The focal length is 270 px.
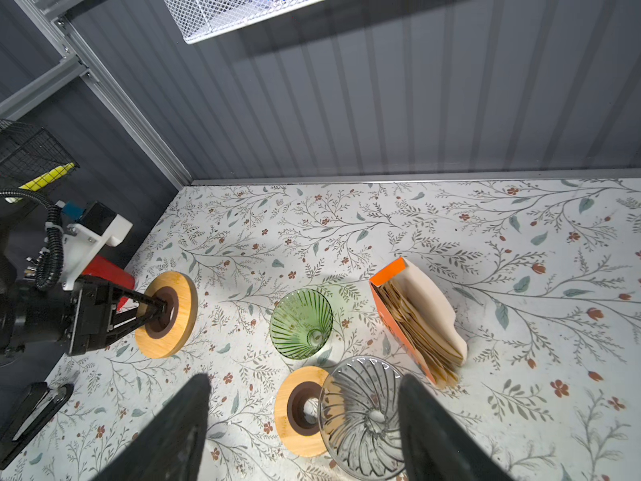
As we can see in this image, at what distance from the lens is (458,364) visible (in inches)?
14.20

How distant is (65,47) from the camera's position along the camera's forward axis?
0.570 m

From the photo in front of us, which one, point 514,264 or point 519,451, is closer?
point 519,451

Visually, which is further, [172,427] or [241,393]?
[241,393]

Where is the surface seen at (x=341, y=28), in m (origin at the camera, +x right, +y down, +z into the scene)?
(0.033, -0.320, 0.430)

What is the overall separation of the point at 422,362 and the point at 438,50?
1.389 ft

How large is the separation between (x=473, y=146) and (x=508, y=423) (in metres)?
0.420

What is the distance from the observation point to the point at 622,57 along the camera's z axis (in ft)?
1.223

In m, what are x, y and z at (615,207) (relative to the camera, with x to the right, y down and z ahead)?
(0.437, -0.047, 0.429)

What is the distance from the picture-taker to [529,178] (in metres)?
0.510

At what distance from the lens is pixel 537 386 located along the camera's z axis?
1.119 ft

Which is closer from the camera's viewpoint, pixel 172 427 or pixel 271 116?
pixel 172 427

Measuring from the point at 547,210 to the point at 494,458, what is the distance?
1.149 ft

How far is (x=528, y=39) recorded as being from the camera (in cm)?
38.1

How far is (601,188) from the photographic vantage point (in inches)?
17.78

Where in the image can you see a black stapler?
[28,416]

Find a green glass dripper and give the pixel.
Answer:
[301,323]

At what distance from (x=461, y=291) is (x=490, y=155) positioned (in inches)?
10.63

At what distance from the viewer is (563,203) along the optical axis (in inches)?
17.90

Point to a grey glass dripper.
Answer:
[365, 412]
